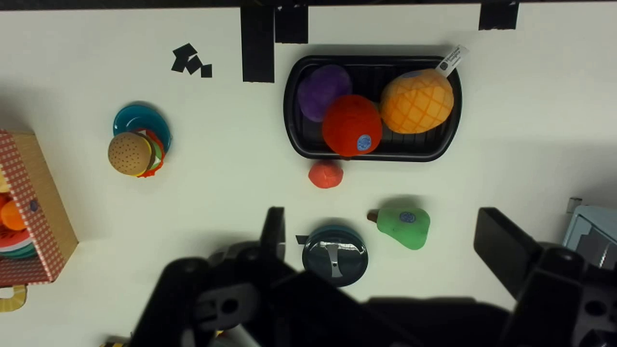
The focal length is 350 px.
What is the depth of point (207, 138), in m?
0.586
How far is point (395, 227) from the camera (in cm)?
55.1
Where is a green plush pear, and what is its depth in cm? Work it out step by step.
Location: (403, 223)
Edge pixels: (382, 208), (426, 235)
Size in pixels = √((426 − 382)² + (235 − 208)²) = 52 px
Real size ≈ 7.8 cm
Depth = focal length × real size / size in pixels = 350 × 7.8 / 52 = 52.5 cm
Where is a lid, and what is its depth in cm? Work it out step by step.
Location: (335, 256)
Edge pixels: (308, 237), (364, 270)
Size in pixels = √((364 − 308)² + (270 − 237)²) = 65 px
Real size ≈ 11.3 cm
Depth = focal length × real size / size in pixels = 350 × 11.3 / 65 = 60.8 cm
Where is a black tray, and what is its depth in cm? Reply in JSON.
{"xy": [373, 70], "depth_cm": 51.7}
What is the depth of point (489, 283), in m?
0.631
